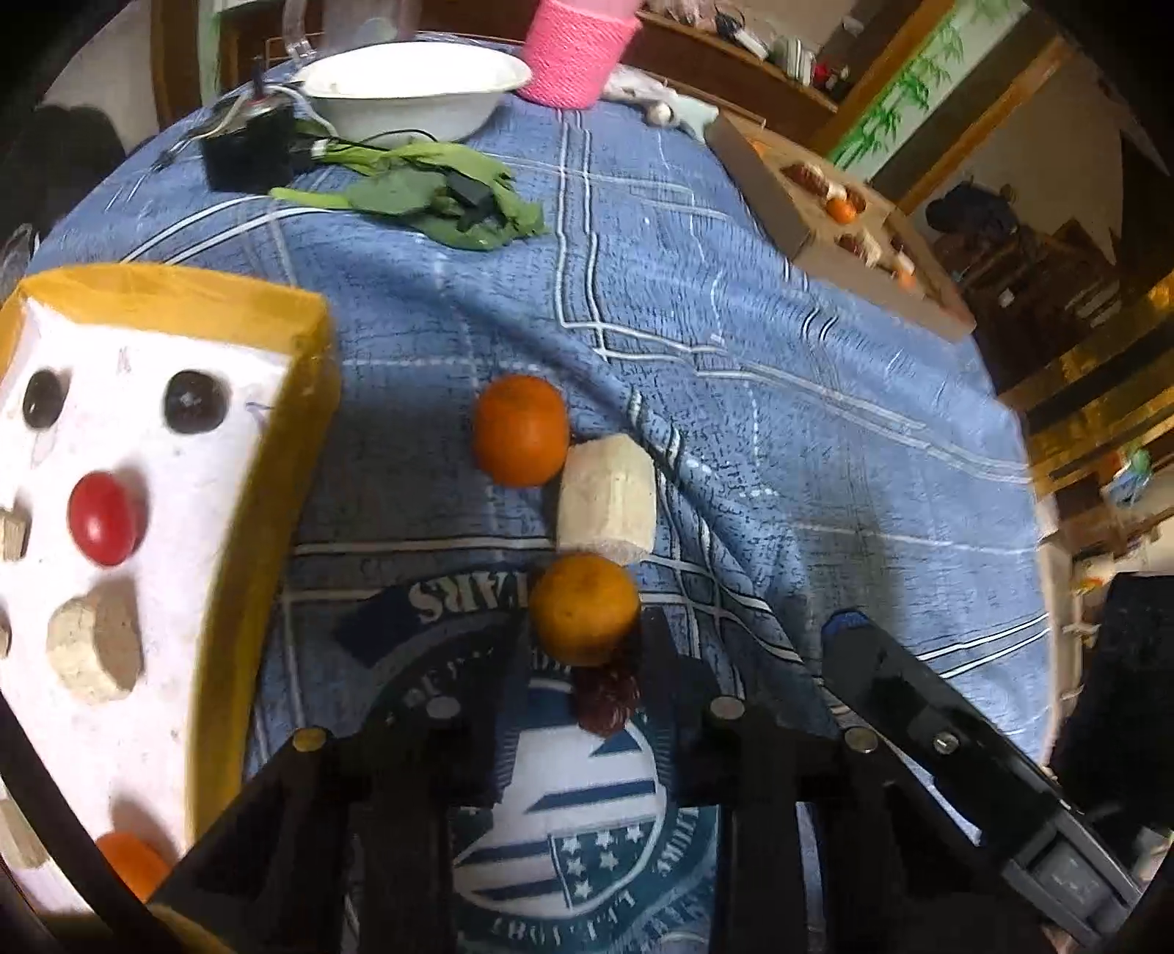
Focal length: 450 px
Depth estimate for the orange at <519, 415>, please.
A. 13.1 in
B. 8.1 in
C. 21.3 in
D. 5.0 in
D
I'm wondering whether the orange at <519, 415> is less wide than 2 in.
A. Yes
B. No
A
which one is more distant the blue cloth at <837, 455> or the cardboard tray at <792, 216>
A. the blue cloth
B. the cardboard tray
B
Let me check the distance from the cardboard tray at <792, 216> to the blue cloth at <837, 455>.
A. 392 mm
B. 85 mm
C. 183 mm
C
